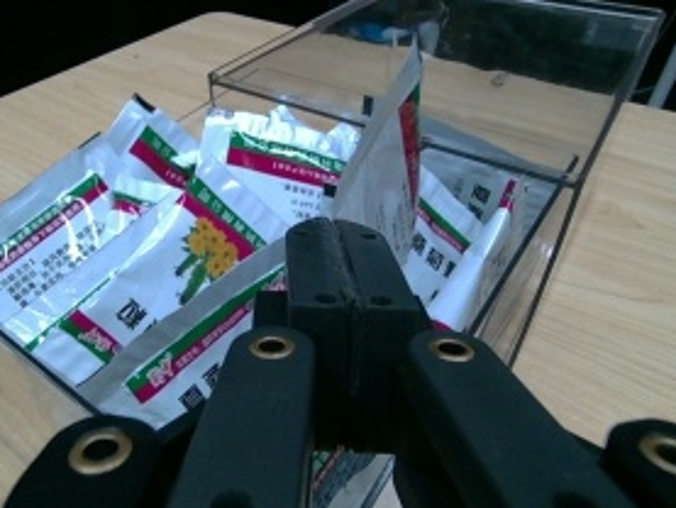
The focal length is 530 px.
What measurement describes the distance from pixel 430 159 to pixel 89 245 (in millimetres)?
130

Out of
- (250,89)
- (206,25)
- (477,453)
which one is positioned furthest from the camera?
(206,25)

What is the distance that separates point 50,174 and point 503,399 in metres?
0.16

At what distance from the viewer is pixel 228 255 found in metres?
0.17

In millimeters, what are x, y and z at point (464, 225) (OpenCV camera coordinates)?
(46, -11, 202)

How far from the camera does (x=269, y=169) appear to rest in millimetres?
190

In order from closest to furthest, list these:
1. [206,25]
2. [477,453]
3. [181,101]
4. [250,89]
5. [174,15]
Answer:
[477,453], [250,89], [181,101], [206,25], [174,15]

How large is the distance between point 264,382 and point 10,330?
0.391 ft

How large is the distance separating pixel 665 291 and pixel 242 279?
245mm

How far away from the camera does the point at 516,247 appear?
0.590ft

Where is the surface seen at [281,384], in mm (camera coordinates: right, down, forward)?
(-7, 16, 66)

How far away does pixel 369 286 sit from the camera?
0.09 meters

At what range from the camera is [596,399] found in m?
0.24

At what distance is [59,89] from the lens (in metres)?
0.46

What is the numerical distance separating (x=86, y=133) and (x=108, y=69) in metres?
0.13

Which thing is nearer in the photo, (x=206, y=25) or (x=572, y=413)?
(x=572, y=413)

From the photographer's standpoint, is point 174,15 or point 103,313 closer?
point 103,313

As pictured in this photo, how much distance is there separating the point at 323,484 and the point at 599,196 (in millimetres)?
309

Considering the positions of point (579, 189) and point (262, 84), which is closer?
point (579, 189)

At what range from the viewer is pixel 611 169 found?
1.252 feet

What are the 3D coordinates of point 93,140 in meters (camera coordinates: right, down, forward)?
(-0.085, -0.039, 0.176)

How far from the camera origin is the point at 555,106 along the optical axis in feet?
1.09

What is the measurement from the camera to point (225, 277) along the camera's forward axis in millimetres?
146
